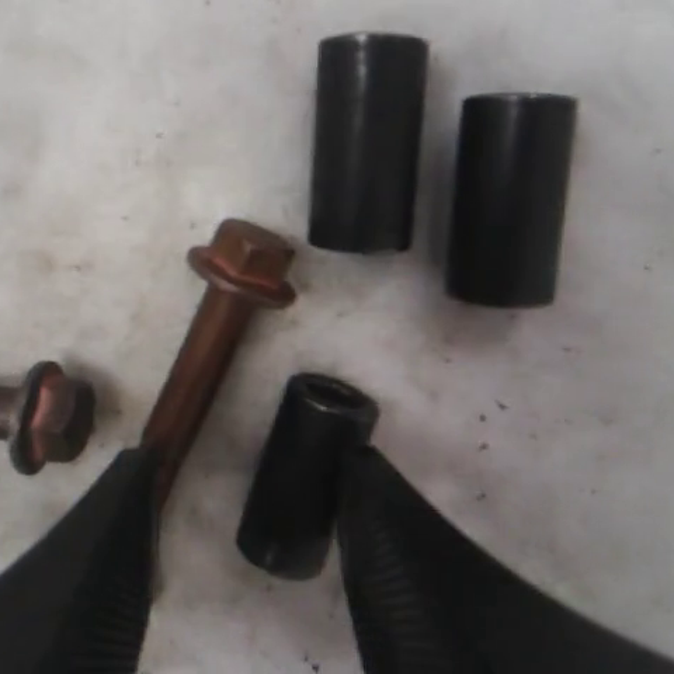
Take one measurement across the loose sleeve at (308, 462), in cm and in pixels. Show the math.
Real span ≈ 3.7 cm
Edge pixels: (268, 571), (339, 381)
Span in pixels = √((339 - 268)² + (571 - 381)²) = 203 px
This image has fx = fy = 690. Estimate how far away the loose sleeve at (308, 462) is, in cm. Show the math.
Distance = focal length · real span / span in pixels = 690 · 3.7 / 203 = 12.6 cm
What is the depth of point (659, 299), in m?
0.129
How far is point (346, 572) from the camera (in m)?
0.113
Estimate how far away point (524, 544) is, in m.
0.141
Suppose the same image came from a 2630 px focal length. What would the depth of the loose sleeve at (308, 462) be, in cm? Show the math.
Distance = focal length · real span / span in pixels = 2630 · 3.7 / 203 = 47.9 cm
